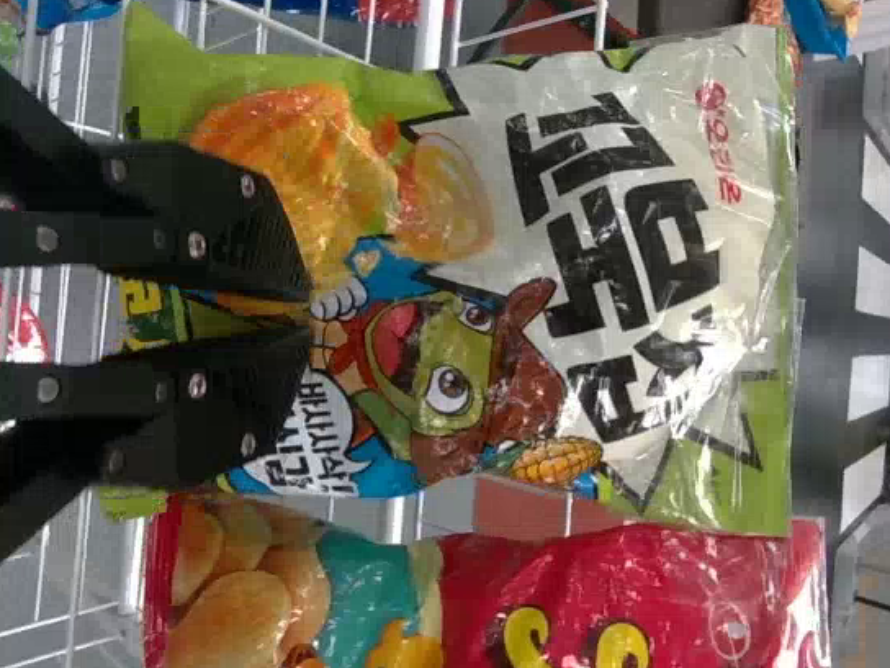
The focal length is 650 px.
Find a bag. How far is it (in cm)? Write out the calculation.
Location: (277, 609)
Opposite edges: (146, 602), (825, 602)
Span in pixels = 825 - 146 = 679 px
Actual span ~ 22.1 cm
Distance from the camera = focal length * actual span / span in pixels = 650 * 22.1 / 679 = 21.2 cm
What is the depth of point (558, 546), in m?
0.21
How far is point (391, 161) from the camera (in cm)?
19.3
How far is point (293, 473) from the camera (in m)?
0.19
